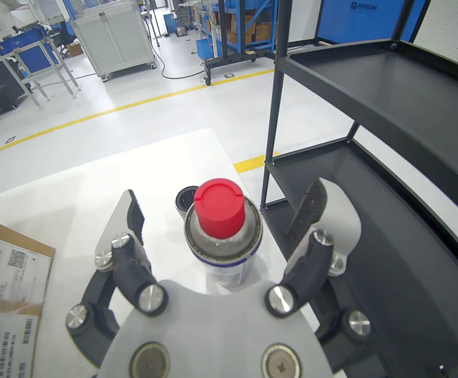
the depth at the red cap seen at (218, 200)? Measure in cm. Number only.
10.9
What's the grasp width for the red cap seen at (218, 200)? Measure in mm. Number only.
30
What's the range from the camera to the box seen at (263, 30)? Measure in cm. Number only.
240.6
